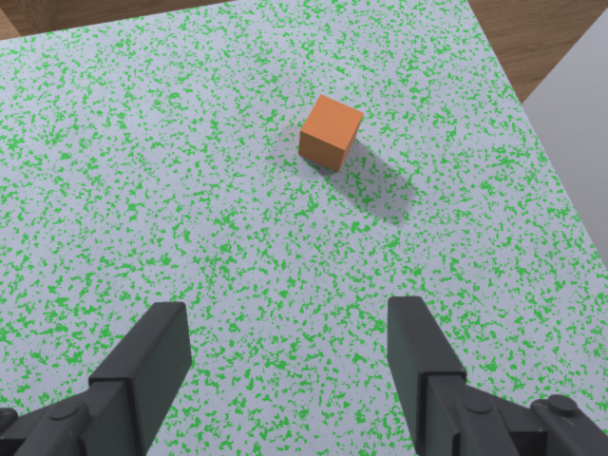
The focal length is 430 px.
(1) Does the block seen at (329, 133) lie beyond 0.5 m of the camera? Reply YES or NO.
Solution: NO
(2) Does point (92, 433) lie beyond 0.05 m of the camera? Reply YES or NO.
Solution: YES
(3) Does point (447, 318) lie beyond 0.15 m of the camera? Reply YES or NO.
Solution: YES
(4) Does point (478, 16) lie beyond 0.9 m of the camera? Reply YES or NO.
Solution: YES
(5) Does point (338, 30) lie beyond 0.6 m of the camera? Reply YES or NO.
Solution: NO
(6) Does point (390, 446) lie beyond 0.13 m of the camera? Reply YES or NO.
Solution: YES
